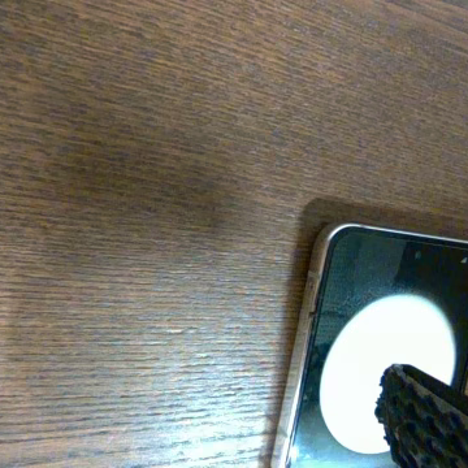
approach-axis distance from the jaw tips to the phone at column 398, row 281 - 5 centimeters
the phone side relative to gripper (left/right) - Right
